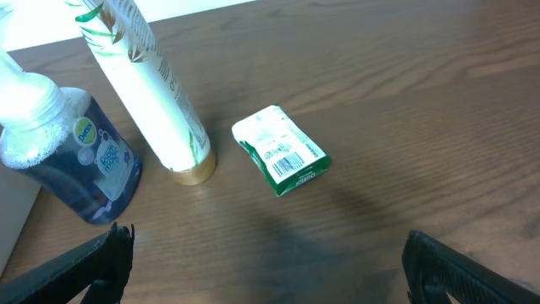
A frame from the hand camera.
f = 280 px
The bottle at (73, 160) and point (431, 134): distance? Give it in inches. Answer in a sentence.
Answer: The distance is about 12.4 inches.
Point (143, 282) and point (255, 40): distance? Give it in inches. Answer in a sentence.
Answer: The distance is about 14.4 inches.
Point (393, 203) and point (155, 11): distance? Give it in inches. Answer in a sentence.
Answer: The distance is about 21.8 inches.
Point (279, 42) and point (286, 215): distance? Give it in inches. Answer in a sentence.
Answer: The distance is about 11.6 inches.
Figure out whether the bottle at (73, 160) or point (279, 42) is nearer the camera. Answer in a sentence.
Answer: The bottle at (73, 160) is closer.
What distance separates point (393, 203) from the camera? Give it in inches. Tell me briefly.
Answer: Approximately 9.0 inches.
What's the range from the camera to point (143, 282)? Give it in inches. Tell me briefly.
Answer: Approximately 8.4 inches.
